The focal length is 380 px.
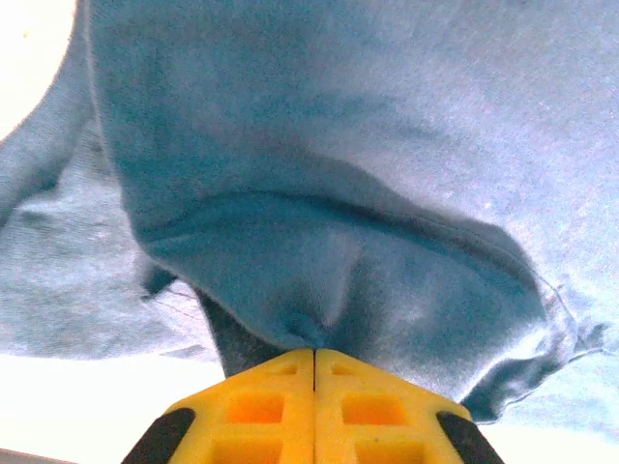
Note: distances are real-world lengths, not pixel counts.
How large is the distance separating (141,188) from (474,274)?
11.3 cm

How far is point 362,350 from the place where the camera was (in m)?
0.108

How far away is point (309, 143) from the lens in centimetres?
11.1

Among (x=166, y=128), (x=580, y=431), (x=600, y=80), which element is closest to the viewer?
(x=166, y=128)

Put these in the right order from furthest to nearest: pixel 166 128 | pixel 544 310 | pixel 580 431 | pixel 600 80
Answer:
1. pixel 580 431
2. pixel 544 310
3. pixel 600 80
4. pixel 166 128

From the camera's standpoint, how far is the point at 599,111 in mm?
130

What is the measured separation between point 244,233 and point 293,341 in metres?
0.033

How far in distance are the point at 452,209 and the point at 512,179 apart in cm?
2.4

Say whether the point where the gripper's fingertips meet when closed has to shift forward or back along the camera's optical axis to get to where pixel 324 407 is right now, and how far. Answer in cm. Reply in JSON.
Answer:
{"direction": "back", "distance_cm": 2.9}

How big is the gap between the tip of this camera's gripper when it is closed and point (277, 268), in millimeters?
29

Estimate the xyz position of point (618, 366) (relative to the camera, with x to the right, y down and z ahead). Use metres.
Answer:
(0.176, 0.077, 0.213)

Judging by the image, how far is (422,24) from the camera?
10.5 cm

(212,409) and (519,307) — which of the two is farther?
(519,307)

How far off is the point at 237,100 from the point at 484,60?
0.247 feet

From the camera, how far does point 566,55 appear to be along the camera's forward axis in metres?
0.118

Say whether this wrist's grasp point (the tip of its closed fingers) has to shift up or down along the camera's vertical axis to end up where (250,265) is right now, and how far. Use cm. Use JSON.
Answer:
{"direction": "up", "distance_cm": 2.5}

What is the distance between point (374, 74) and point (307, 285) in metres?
0.063

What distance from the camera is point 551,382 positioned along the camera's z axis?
20.7 centimetres

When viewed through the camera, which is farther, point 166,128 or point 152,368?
point 152,368

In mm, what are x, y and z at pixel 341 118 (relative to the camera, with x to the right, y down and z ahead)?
(10, -33, 110)

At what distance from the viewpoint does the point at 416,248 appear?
4.97 inches

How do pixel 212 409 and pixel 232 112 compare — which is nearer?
pixel 212 409

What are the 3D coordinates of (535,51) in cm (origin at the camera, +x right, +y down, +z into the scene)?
(7.0, -5.6, 11.6)

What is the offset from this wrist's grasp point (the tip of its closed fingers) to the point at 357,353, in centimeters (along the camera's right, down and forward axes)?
(1.2, 0.1, 1.5)

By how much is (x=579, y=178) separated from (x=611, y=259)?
0.151ft

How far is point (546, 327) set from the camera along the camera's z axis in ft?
0.499

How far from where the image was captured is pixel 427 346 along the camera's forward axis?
11.2 cm
